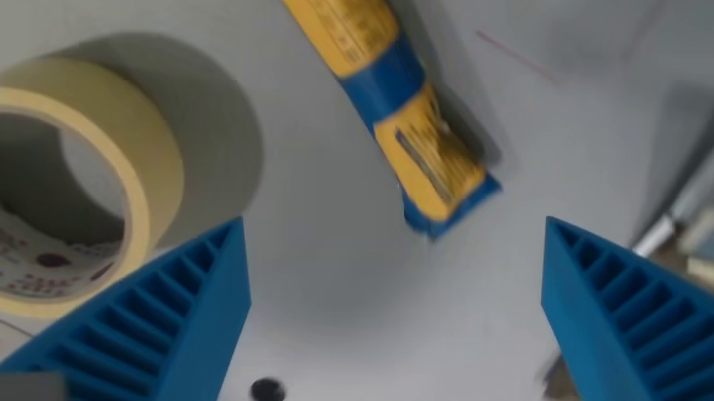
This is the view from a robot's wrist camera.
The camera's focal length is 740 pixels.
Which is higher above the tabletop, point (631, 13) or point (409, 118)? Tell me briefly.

Of point (631, 13) and point (409, 118), point (409, 118) is higher.

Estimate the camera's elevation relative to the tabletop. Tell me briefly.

The camera is 31 centimetres above the tabletop.

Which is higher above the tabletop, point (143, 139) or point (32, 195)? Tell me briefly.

Of point (143, 139) and point (32, 195), point (143, 139) is higher.

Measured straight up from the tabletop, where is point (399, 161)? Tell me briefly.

Point (399, 161) is 3 centimetres above the tabletop.

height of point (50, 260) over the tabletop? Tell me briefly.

Point (50, 260) is 2 centimetres above the tabletop.

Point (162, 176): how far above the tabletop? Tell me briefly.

Measured up from the tabletop, point (162, 176) is at 3 centimetres.

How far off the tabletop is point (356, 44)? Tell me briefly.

Relative to the tabletop, the height of point (356, 44) is 3 centimetres.

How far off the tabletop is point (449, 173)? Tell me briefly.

Measured up from the tabletop, point (449, 173) is at 3 centimetres.

